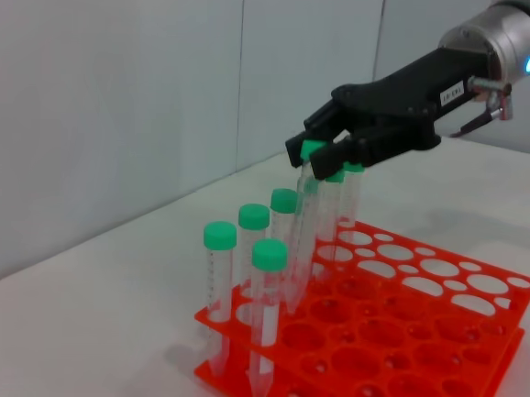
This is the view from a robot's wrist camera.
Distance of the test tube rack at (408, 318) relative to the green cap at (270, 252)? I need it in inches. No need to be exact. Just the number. 5
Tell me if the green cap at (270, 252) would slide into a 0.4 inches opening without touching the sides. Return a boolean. False
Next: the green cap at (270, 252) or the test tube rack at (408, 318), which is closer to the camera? green cap
